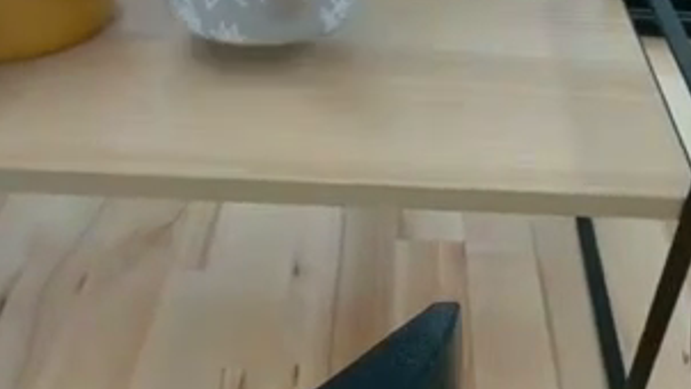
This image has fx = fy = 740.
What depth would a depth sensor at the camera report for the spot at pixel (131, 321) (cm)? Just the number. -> 43.2
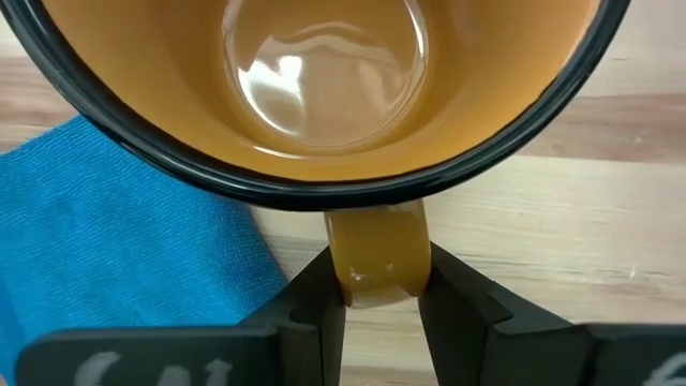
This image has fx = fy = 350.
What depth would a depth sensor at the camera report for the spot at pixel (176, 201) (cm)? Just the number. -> 15.6
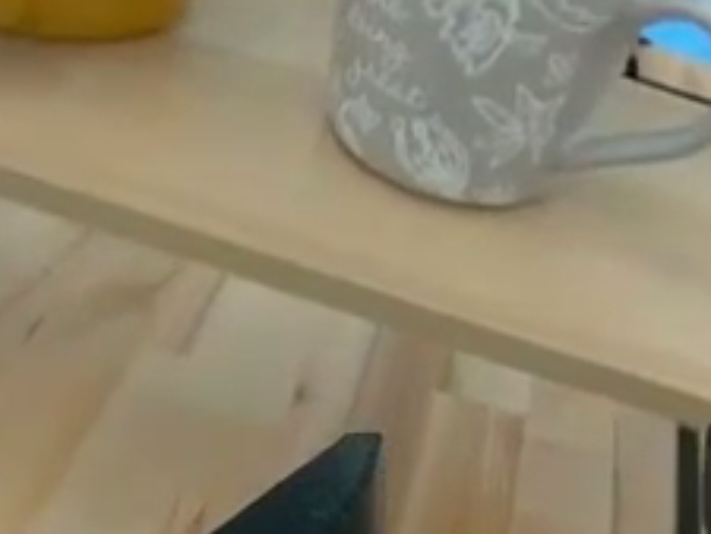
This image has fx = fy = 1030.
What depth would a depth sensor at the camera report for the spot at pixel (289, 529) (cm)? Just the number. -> 8.0
